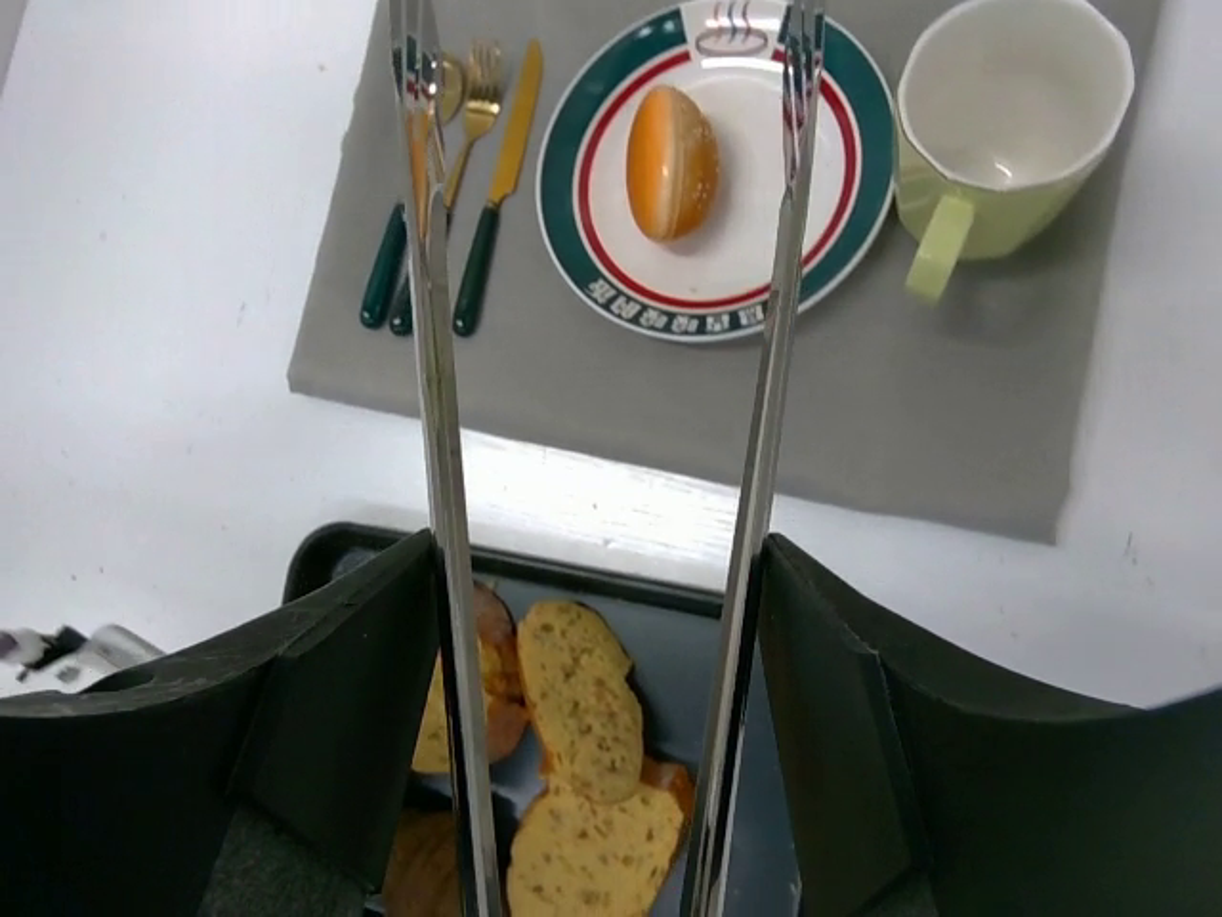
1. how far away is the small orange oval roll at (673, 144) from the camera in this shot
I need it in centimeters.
38.1 centimeters
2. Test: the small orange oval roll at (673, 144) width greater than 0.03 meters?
yep
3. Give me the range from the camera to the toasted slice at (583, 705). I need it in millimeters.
384 millimeters
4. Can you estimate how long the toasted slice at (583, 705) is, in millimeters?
104 millimeters
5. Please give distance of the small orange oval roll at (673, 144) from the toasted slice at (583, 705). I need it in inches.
11.5 inches
